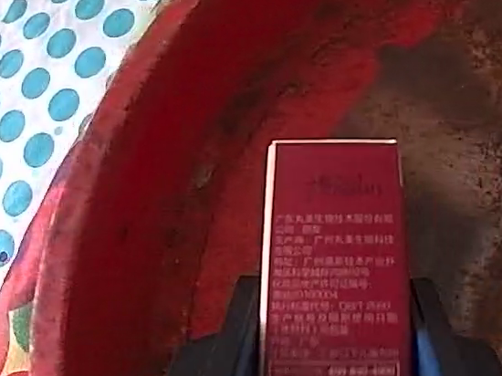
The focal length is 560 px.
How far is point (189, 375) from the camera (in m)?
0.086
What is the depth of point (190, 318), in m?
0.145
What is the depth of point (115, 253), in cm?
12.8
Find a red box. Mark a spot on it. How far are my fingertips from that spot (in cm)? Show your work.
Where the fingertips would meet: pixel (330, 287), depth ≈ 13.1 cm
Red box: pixel (333, 264), depth ≈ 11.4 cm
Ahead = object depth − fingertip depth = 11.4 − 13.1 = -1.7 cm
Right of the fingertips ≈ 0.1 cm
Down from the fingertips ≈ -0.9 cm
Straight-line distance = √(ahead² + right² + down²) = √((-1.7)² + 0.1² + (-0.9)²) = 1.9 cm
